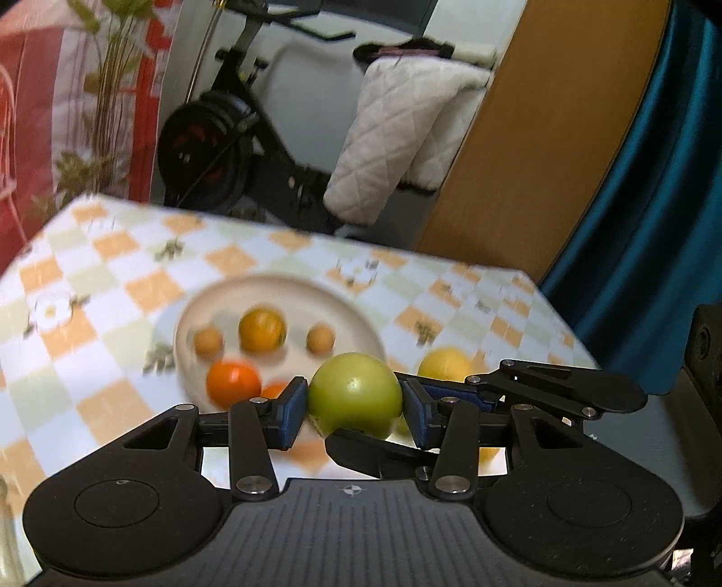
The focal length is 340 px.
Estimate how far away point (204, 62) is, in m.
1.091
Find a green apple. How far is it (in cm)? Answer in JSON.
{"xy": [354, 392], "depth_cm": 13.2}
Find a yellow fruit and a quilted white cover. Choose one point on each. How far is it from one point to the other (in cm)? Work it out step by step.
Yellow fruit: at (261, 328), depth ≈ 27.5 cm
Quilted white cover: at (417, 104), depth ≈ 69.2 cm
Offset in the image plane ≈ 54.9 cm
Depth offset = 69.2 - 27.5 = 41.7 cm
Total distance = sqrt(offset in the image plane^2 + depth offset^2) = sqrt(54.9^2 + 41.7^2) = 68.9 cm
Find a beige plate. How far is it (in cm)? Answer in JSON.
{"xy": [221, 304], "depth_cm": 31.8}
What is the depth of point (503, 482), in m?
0.055
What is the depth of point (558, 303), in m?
0.683
